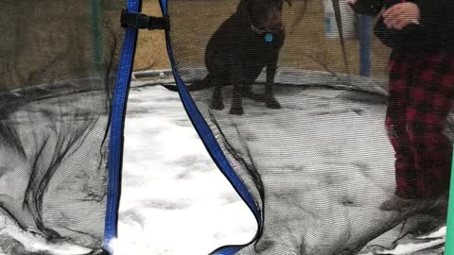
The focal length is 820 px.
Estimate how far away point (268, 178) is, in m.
1.602
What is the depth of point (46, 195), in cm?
184.9
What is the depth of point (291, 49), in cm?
151.0
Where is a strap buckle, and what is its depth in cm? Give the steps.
Location: (144, 21)
Opposite edges: (121, 18), (168, 25)
Apparent span = sqrt((168 - 121)**2 + (25 - 18)**2) = 48 px
True span ~ 9.5 cm
Depth = focal length * true span / apparent span = 820 * 9.5 / 48 = 162.3 cm
